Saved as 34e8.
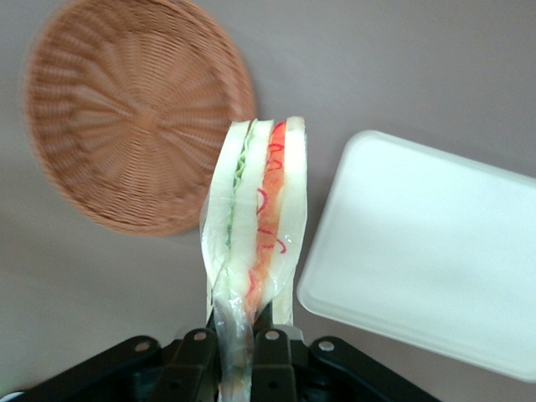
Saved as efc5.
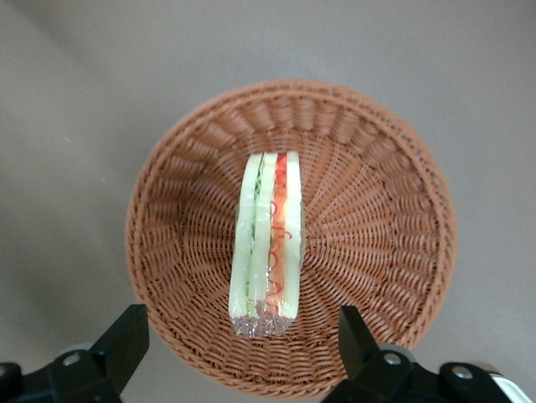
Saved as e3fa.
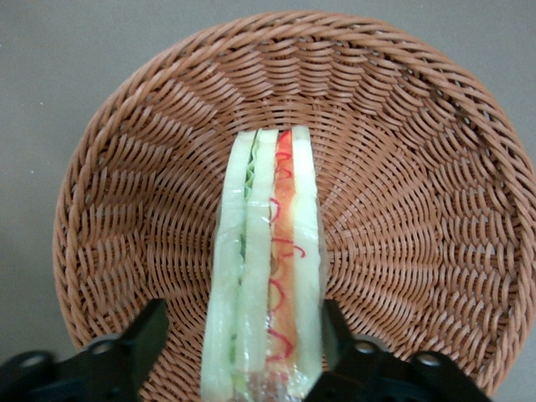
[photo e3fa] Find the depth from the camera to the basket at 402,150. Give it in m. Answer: approximately 0.222 m
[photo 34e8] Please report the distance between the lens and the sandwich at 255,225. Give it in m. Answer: approximately 0.152 m
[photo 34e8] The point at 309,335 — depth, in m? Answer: approximately 0.488 m
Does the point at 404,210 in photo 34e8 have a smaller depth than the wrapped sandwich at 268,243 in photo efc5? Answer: no
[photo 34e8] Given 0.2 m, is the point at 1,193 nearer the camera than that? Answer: no
